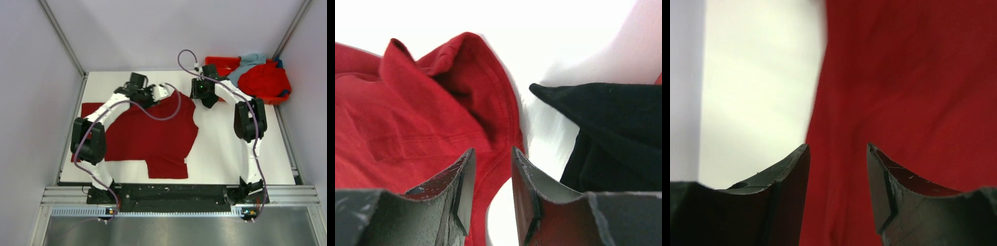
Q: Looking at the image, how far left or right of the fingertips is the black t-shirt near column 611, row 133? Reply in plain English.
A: About 3.0 inches to the right.
